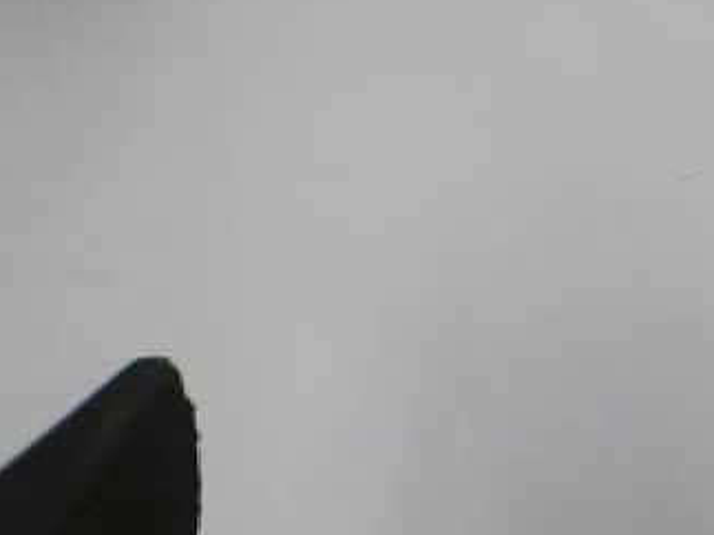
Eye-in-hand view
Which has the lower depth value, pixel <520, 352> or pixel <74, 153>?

Pixel <520, 352>.

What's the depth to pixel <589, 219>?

Approximately 35.9 centimeters.

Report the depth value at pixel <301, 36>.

Approximately 41.3 centimeters.

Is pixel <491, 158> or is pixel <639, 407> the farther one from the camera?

Pixel <491, 158>.

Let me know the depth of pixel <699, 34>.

Approximately 39.3 centimeters.

